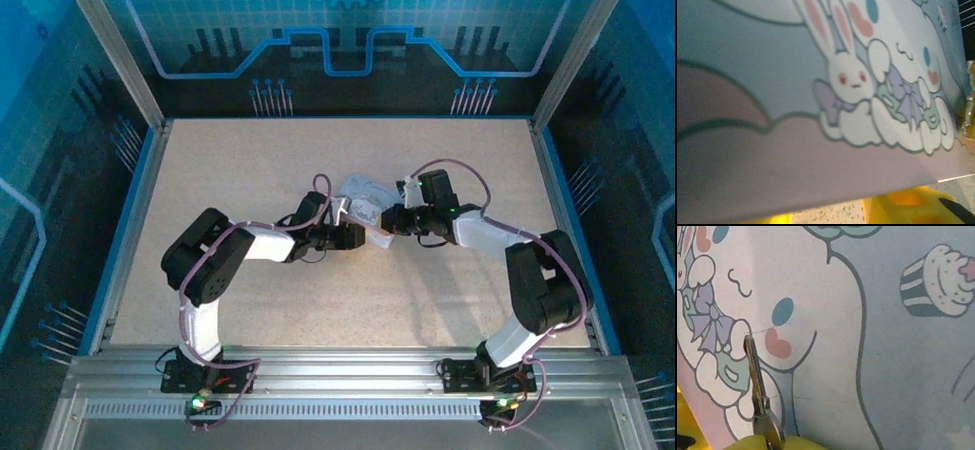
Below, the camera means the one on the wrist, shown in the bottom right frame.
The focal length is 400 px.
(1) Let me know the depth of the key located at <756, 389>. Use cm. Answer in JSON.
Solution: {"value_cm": 10.1}
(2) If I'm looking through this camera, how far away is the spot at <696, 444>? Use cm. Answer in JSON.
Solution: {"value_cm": 11.7}
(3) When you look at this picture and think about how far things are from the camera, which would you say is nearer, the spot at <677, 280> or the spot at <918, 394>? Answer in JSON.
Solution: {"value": "spot at <918, 394>"}
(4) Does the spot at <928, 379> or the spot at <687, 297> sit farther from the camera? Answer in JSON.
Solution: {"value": "spot at <687, 297>"}
